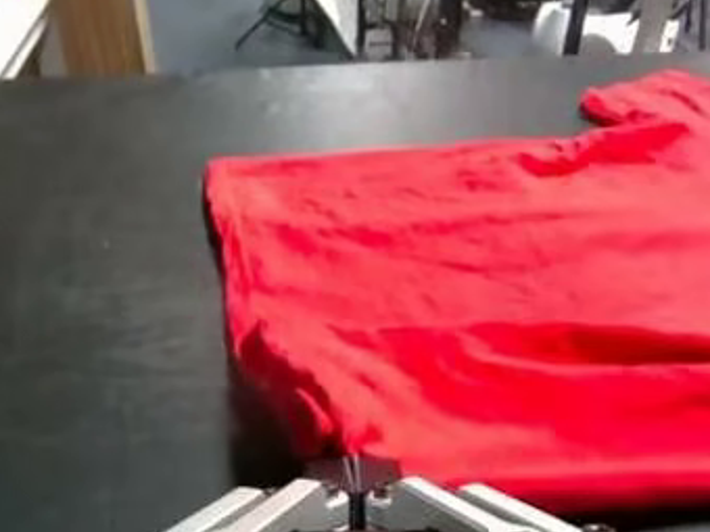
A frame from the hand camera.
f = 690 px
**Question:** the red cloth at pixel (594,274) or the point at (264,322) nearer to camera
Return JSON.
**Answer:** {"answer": "point at (264,322)"}

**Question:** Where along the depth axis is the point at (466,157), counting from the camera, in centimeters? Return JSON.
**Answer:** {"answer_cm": 47.8}

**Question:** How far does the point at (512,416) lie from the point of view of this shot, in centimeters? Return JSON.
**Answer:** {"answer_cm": 28.2}

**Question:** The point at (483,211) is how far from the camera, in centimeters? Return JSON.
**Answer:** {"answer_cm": 41.6}

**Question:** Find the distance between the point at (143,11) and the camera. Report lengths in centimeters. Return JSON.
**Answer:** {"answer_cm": 101.0}

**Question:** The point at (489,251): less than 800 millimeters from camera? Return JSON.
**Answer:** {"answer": true}

